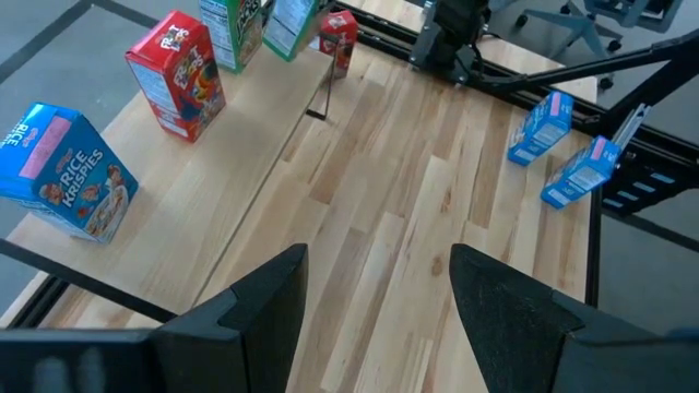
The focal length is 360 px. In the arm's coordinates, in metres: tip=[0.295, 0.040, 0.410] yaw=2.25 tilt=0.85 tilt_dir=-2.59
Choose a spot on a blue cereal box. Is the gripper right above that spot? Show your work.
Blue cereal box: pixel (67, 178)
Going straight down, the gripper lands at: (317, 359)
Offset right in the picture ≈ -0.222 m
Offset up in the picture ≈ 0.117 m
Picture right, in the arm's axes = (cos(yaw), sin(yaw)) = (cos(2.25), sin(2.25)) = (-0.628, 0.778)
Picture up, in the arm's axes = (-sin(yaw), cos(yaw)) = (-0.778, -0.628)
Move = offset right × picture right + offset up × picture up = -0.222 × (-0.628, 0.778) + 0.117 × (-0.778, -0.628) = (0.048, -0.246) m
New position = tip + move = (0.295, 0.040) + (0.048, -0.246) = (0.343, -0.206) m
Distance to move = √(0.048² + (-0.246)²) = 0.251 m
Lined up (within 0.02 m)? 0.251 ≥ 0.02, so no
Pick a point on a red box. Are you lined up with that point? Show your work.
Red box: pixel (170, 60)
Going straight down, the gripper lands at: (317, 359)
Offset right in the picture ≈ -0.158 m
Offset up in the picture ≈ 0.231 m
Picture right, in the arm's axes = (cos(yaw), sin(yaw)) = (cos(2.25), sin(2.25)) = (-0.628, 0.778)
Picture up, in the arm's axes = (-sin(yaw), cos(yaw)) = (-0.778, -0.628)
Move = offset right × picture right + offset up × picture up = -0.158 × (-0.628, 0.778) + 0.231 × (-0.778, -0.628) = (-0.080, -0.268) m
New position = tip + move = (0.295, 0.040) + (-0.080, -0.268) = (0.215, -0.228) m
Distance to move = √((-0.080)² + (-0.268)²) = 0.280 m
Lined up (within 0.02 m)? 0.280 ≥ 0.02, so no
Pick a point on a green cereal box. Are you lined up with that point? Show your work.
Green cereal box: pixel (232, 16)
Going straight down, the gripper lands at: (317, 359)
Offset right in the picture ≈ -0.124 m
Offset up in the picture ≈ 0.339 m
Picture right, in the arm's axes = (cos(yaw), sin(yaw)) = (cos(2.25), sin(2.25)) = (-0.628, 0.778)
Picture up, in the arm's axes = (-sin(yaw), cos(yaw)) = (-0.778, -0.628)
Move = offset right × picture right + offset up × picture up = -0.124 × (-0.628, 0.778) + 0.339 × (-0.778, -0.628) = (-0.186, -0.309) m
New position = tip + move = (0.295, 0.040) + (-0.186, -0.309) = (0.109, -0.269) m
Distance to move = √((-0.186)² + (-0.309)²) = 0.361 m
Lined up (within 0.02 m)? 0.361 ≥ 0.02, so no
